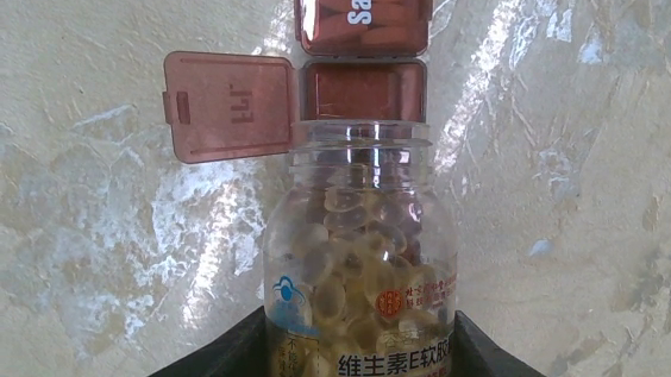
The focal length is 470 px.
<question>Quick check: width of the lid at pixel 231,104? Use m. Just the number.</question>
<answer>0.027</answer>
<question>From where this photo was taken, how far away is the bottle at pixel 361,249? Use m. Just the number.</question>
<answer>0.104</answer>
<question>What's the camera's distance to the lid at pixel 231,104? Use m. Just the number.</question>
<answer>0.126</answer>
